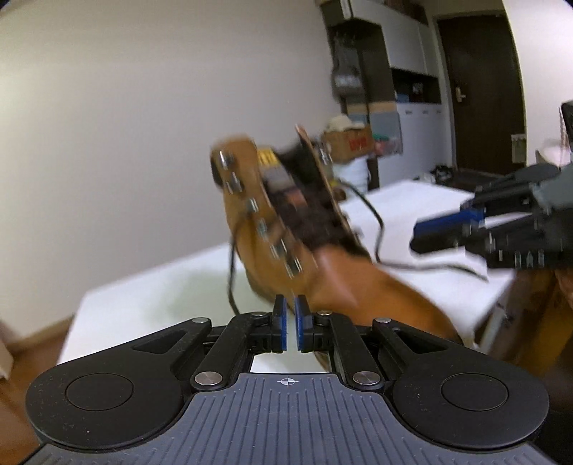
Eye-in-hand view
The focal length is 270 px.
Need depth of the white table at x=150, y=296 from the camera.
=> 0.37 metres
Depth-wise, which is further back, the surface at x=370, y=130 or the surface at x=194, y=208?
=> the surface at x=370, y=130
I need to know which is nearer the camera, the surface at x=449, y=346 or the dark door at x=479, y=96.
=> the surface at x=449, y=346
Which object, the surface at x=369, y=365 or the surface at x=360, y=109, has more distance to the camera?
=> the surface at x=360, y=109
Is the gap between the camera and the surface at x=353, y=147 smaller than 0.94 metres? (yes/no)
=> no
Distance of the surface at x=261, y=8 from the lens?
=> 1.52 metres
